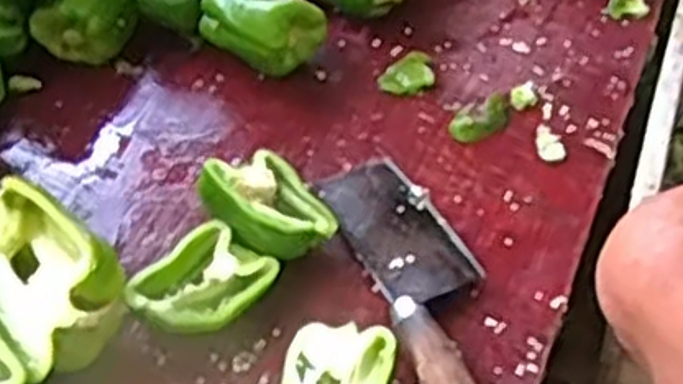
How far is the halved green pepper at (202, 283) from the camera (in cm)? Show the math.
Opposite edges: (126, 301), (280, 265)
Real span ≈ 9.5 cm
Span in pixels = sqrt((280 - 126)^2 + (301 - 265)^2) = 158 px
Focal length ≈ 1050 px
Depth = focal length * real span / span in pixels = 1050 * 9.5 / 158 = 63.1 cm
